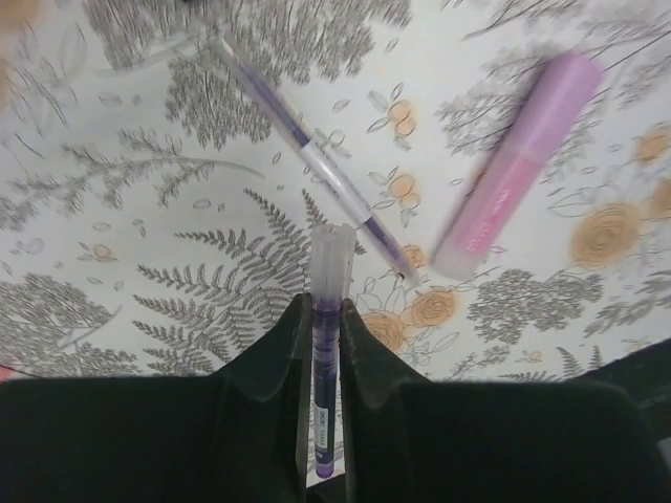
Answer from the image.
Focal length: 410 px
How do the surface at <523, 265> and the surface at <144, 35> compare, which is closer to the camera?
surface at <144, 35>
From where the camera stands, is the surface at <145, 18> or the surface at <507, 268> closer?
surface at <145, 18>
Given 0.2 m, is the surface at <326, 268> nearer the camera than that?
yes
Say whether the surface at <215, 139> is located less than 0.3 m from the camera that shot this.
yes
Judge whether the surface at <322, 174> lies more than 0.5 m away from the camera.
no
